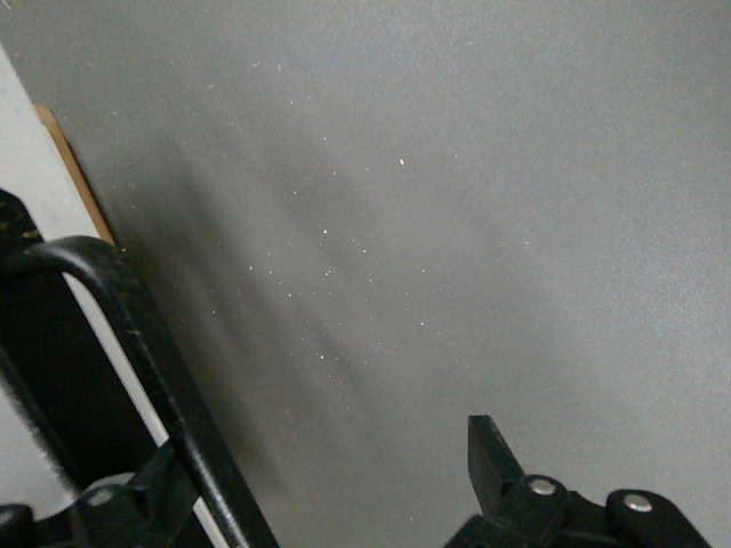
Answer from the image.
How far into the scene is point [661, 178], counting from the camera in cm?

22.3 centimeters or so.

From where this photo was taken, how far away is point [281, 316] in cm?

I'd estimate 28.0 centimeters.

what depth is the black bar handle @ [137, 343] at
(in cm)

That's 12.2 centimeters.

Judge whether point [645, 475] lies more than 40 centimeters away from the camera.

no

Can you estimate how far point [645, 475] is from the black bar handle @ [137, 343] in cm?

roughly 30.2 centimeters

How far back from the lens is point [127, 150] in cm?

Approximately 26.3 centimeters.

depth of point [101, 136]
(in cm)

Roughly 26.3 centimeters from the viewpoint.

